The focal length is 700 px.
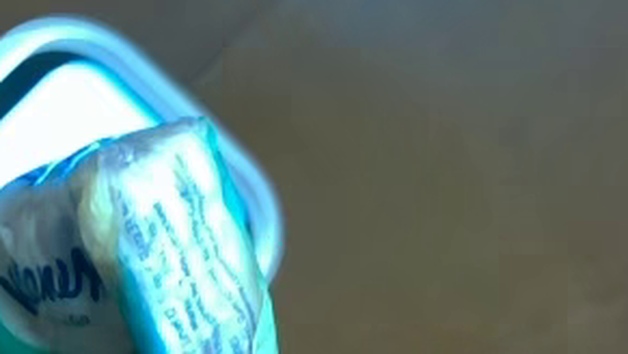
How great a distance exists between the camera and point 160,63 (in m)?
0.222

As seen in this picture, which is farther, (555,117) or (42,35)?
(555,117)

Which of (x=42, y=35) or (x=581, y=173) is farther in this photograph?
(x=581, y=173)

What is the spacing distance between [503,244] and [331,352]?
0.089 metres

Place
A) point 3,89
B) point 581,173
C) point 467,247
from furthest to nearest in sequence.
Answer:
1. point 467,247
2. point 581,173
3. point 3,89

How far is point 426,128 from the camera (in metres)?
0.220

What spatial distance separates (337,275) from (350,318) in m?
0.022

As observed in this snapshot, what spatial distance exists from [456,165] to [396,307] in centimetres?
6.8

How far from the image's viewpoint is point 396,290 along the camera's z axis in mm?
262

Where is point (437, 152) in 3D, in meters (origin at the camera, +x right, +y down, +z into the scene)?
(0.037, -0.008, 0.225)

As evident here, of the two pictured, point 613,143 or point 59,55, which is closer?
point 59,55

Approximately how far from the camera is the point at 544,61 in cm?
20.0

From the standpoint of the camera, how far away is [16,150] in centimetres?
14.2

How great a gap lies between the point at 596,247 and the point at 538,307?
32 mm

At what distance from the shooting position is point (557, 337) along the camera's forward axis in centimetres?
26.0

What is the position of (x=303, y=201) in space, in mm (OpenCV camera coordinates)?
(-5, 9, 246)

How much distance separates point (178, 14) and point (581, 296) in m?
0.161

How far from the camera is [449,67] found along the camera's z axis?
0.678 ft

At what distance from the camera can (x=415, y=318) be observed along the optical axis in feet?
0.880

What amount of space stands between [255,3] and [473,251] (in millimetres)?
110

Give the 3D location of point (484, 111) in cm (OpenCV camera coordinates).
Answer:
(4.9, -1.9, 21.3)

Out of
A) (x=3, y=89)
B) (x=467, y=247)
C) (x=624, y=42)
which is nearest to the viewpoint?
(x=3, y=89)

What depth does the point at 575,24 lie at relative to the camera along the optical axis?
0.192 m
